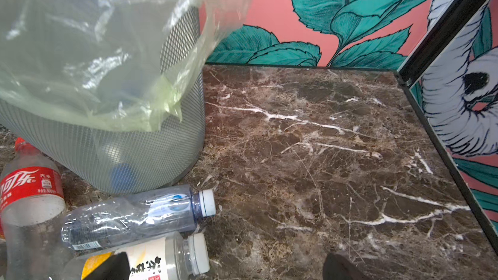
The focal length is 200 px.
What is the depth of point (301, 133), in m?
0.37
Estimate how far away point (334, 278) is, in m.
0.08
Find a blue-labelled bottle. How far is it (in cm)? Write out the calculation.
Position in the image: (113, 222)
Endpoints: (61, 233), (214, 201)
Size in the image = √((214 - 61)² + (233 - 201)²) = 156 px
Real size ≈ 18.2 cm
Distance from the camera = focal length · real size / size in the image = 200 · 18.2 / 156 = 23.3 cm
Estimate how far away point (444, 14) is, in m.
0.39
